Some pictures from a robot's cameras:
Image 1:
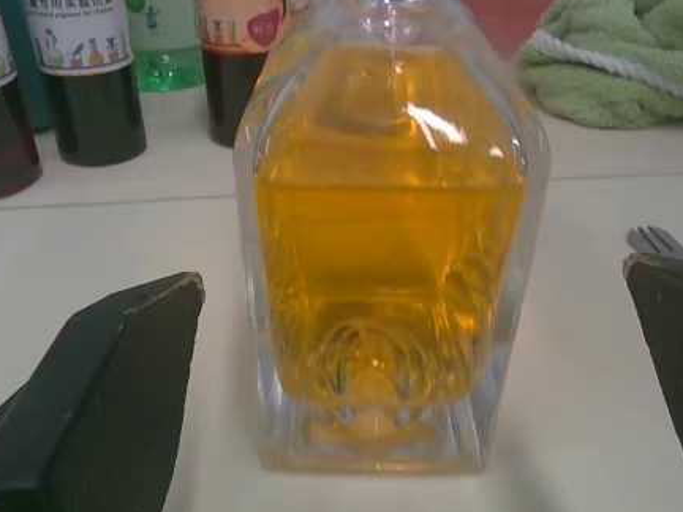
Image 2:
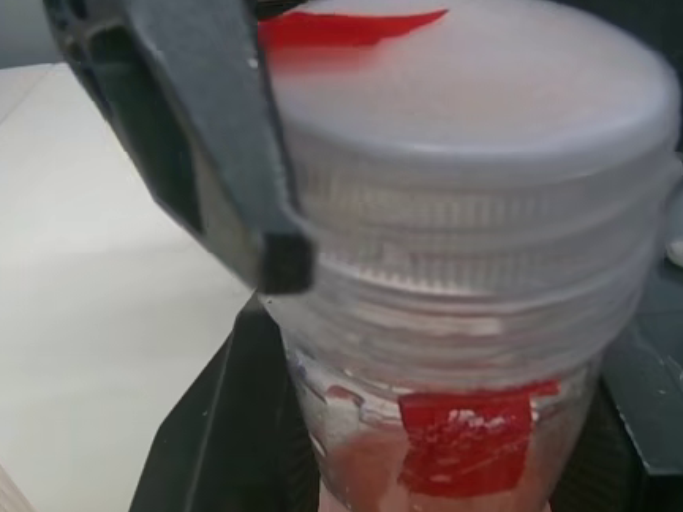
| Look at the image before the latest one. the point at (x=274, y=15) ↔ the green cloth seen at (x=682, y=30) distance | 20.5 cm. |
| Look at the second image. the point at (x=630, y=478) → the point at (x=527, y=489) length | 1.0 cm. |
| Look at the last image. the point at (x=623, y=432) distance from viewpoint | 5.6 cm. |
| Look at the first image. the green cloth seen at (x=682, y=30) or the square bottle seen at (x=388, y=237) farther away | The green cloth. |
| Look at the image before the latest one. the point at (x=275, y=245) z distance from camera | 11.4 cm. |
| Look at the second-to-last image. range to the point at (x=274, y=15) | 26.4 cm. |
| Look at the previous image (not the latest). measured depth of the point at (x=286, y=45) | 12.6 cm. |
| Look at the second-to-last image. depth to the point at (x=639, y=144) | 29.8 cm. |
